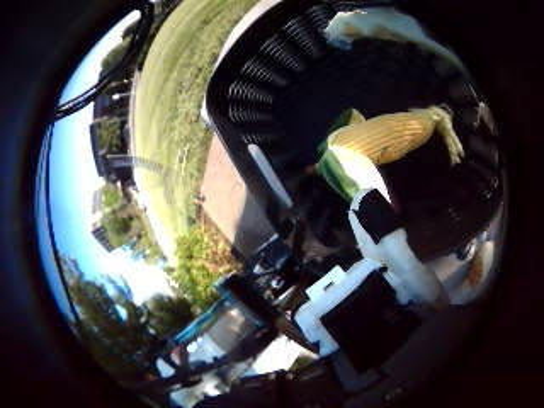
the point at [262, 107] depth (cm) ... 21
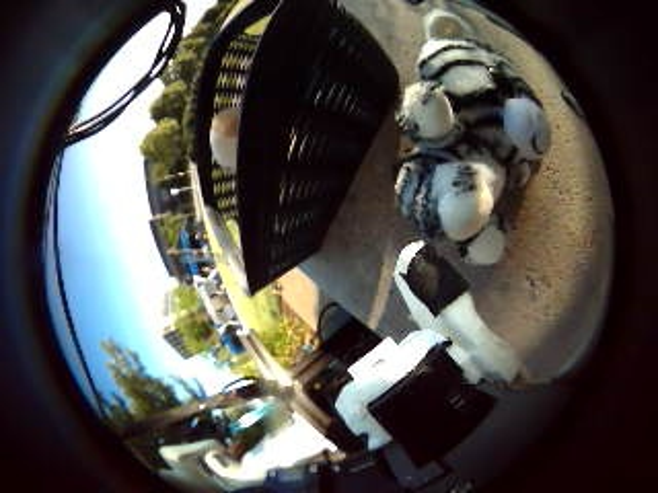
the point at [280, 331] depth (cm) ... 192
